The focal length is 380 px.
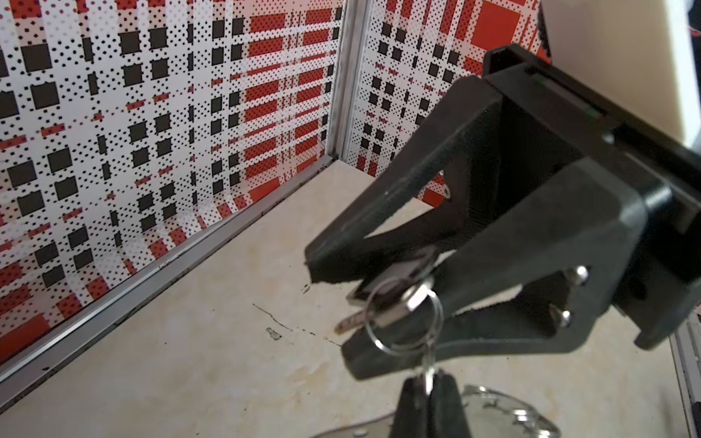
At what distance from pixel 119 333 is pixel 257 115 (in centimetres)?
33.0

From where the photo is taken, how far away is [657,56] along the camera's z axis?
7.4 centimetres

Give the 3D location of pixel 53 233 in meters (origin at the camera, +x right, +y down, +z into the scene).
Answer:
(-0.305, 0.010, 0.483)

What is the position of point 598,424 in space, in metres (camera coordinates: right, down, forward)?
(0.328, 0.254, 0.469)

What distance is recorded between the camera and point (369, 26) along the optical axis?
710mm

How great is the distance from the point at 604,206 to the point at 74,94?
0.47 m

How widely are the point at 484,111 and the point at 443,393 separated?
0.08 m

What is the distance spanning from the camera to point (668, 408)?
49.4 centimetres

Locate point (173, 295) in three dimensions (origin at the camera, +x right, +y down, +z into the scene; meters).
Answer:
(-0.212, 0.086, 0.547)

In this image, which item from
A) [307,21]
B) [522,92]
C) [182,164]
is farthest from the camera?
[307,21]

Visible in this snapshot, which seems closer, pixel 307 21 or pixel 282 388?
pixel 282 388

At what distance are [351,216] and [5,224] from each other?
1.477ft

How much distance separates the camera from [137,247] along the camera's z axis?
1.932ft

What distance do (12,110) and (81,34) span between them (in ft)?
0.27

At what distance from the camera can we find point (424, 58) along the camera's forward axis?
0.68 meters

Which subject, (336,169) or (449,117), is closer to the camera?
(449,117)

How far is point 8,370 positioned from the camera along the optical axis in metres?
0.48

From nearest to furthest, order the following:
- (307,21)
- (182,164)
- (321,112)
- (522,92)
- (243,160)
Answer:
(522,92) → (182,164) → (307,21) → (243,160) → (321,112)

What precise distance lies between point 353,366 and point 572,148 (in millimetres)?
79

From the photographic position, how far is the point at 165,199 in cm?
58.9

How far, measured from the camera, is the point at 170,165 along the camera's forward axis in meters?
0.57

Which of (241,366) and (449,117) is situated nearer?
(449,117)

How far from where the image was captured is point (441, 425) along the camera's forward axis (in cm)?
7.6
